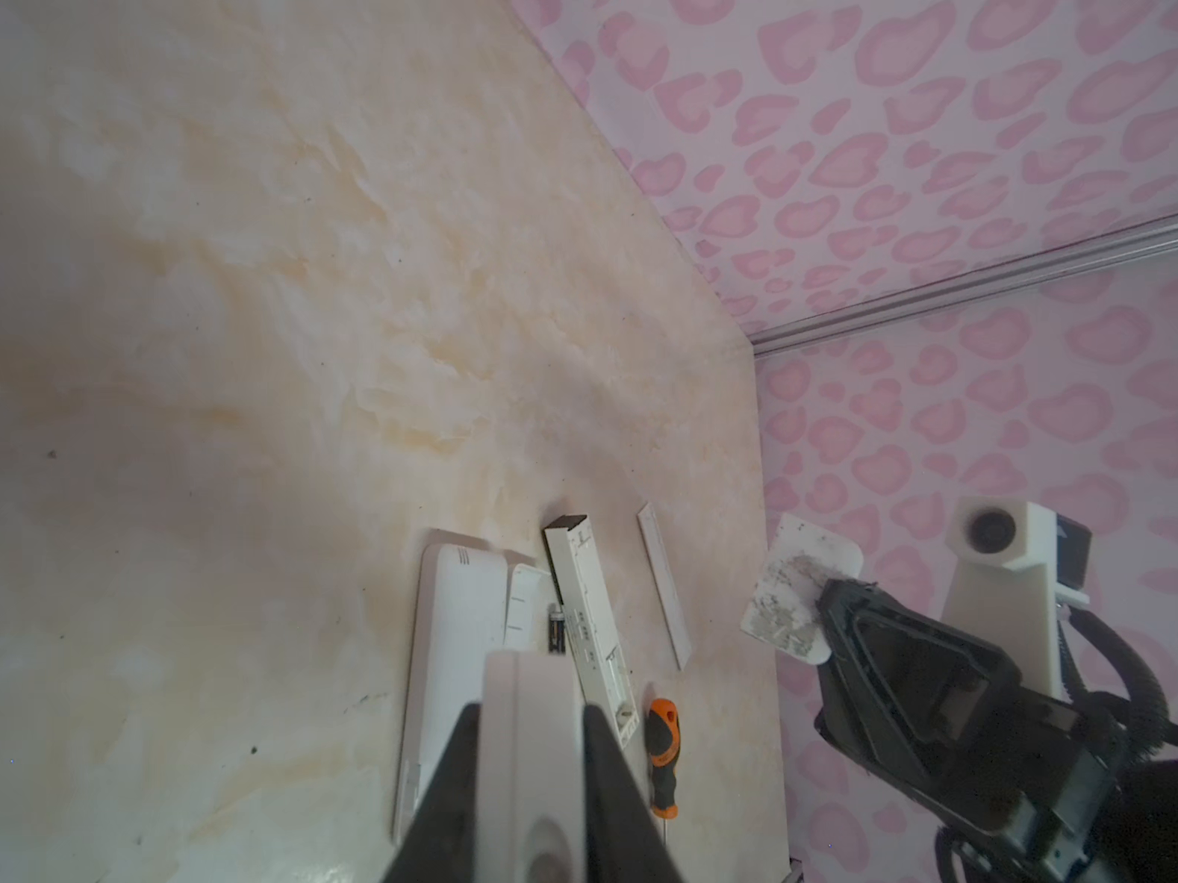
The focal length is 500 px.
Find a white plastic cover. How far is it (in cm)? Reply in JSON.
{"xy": [796, 594], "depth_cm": 22.0}
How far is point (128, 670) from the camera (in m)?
0.16
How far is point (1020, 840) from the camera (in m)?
0.18
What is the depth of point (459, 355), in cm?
30.2
